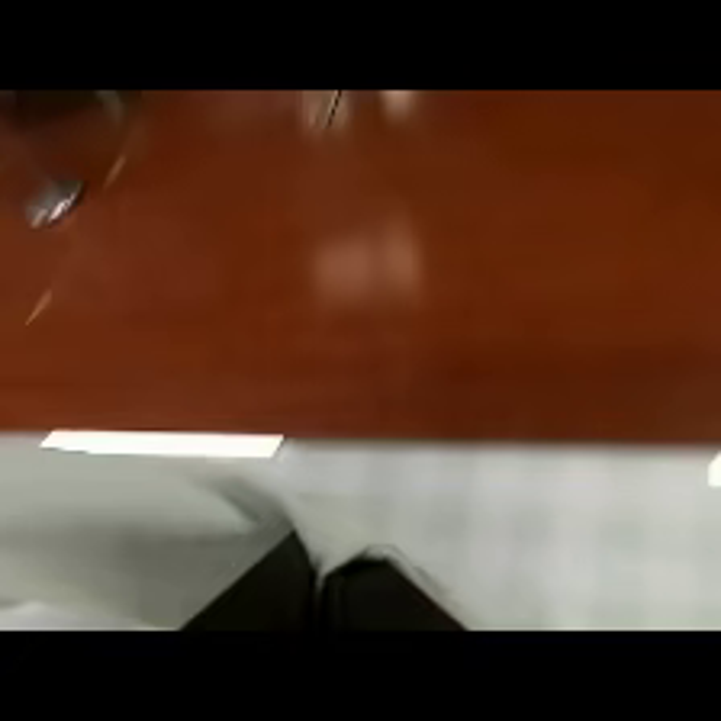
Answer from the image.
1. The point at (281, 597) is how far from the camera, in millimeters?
about 145 mm
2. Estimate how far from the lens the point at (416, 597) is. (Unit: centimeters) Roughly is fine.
about 15 cm
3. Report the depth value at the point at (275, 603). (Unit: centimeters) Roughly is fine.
about 14 cm
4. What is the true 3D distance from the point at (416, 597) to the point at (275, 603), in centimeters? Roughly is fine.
about 3 cm
